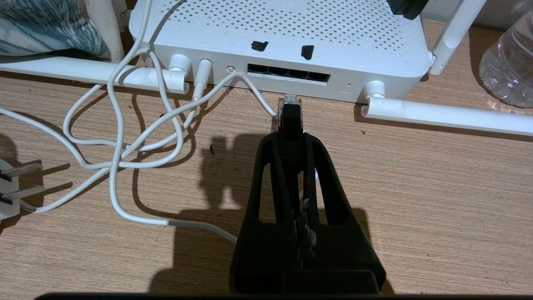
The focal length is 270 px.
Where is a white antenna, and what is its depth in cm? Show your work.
Location: (454, 31)
Endpoints: (444, 28), (462, 39)
Apparent size = sqrt((462 - 444)^2 + (39 - 28)^2) = 21 px
Actual size: about 1.3 cm
Distance from the camera = focal length * actual size / apparent size = 270 * 1.3 / 21 = 16.7 cm
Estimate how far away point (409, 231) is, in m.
0.17
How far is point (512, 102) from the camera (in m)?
0.20
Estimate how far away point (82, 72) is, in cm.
16.9
